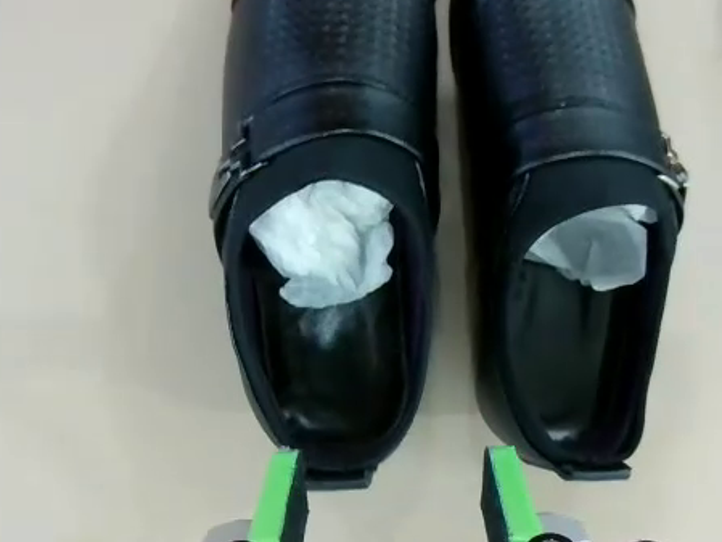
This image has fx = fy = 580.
**what depth is the table located at (36, 322) at
No need to be exact.**
277 millimetres

**the depth at the spot at pixel (680, 354)? No need to be exact.**
284 millimetres

**Give me the depth of the spot at pixel (568, 222). No need to be exact.**
207 millimetres

**How far off is the spot at pixel (222, 425) from whoever took this picture? No need to be exact.**
288 millimetres

**Based on this photo, what's the distance between the spot at pixel (272, 309) and the table located at (36, 322)? No need to be exact.**
151 millimetres

